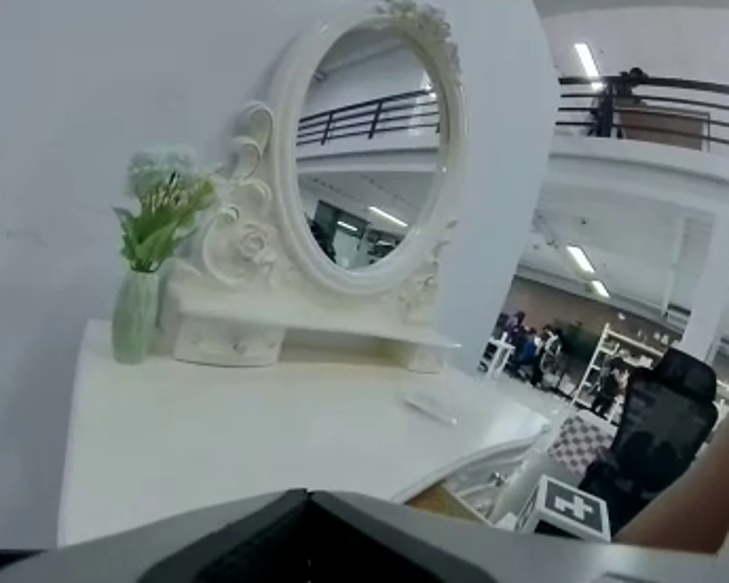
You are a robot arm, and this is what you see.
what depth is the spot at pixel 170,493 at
about 0.195m
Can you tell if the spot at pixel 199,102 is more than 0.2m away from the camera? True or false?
true
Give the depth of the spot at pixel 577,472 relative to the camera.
about 2.629m
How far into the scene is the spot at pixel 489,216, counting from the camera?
about 1.124m
